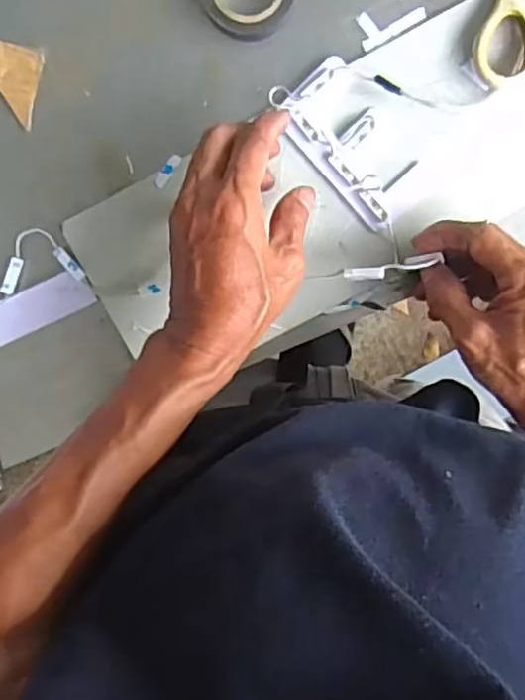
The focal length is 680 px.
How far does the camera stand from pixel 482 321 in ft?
1.319

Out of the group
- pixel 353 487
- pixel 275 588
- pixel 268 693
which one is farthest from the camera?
pixel 353 487

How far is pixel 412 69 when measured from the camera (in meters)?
0.446

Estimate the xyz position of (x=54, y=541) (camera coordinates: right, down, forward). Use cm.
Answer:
(-10.4, 9.6, 34.4)

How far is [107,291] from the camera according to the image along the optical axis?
479 millimetres

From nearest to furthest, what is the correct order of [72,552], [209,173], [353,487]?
[353,487] → [72,552] → [209,173]

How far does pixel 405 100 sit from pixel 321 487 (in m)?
0.276

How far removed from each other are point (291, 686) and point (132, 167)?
348 millimetres

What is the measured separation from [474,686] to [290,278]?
234 mm

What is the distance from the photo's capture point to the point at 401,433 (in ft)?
1.178

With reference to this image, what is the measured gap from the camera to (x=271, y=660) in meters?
0.257

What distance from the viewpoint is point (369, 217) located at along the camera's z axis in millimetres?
459

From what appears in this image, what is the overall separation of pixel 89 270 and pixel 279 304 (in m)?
0.158

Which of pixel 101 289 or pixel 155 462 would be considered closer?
pixel 155 462

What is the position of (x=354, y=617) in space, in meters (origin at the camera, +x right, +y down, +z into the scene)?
(0.035, 0.102, 0.258)

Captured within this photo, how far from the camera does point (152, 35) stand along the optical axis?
1.493 ft

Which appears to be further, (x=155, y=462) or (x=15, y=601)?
(x=155, y=462)

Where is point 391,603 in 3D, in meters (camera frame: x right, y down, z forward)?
(0.049, 0.096, 0.255)

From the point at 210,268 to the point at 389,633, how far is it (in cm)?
21.0

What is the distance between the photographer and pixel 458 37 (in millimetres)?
443

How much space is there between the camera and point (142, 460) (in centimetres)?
36.7

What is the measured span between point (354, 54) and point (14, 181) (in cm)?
24.7

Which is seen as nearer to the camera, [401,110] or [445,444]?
[445,444]
